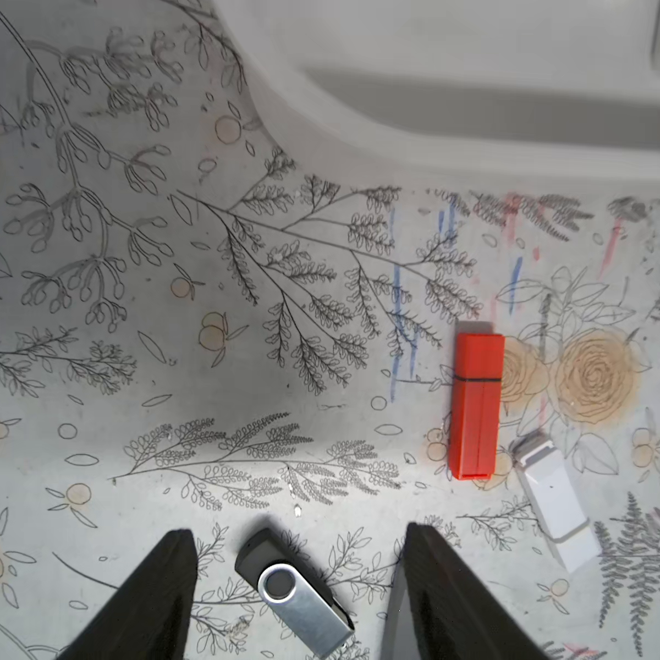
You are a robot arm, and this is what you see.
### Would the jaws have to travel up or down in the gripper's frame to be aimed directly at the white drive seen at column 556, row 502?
down

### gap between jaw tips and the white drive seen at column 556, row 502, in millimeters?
128 millimeters

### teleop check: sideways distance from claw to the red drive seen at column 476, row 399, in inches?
2.9 inches right

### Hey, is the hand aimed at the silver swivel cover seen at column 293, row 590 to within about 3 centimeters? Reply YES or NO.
NO

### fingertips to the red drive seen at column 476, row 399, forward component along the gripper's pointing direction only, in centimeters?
5.5 centimeters

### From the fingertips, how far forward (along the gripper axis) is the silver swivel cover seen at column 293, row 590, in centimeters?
2.2 centimeters

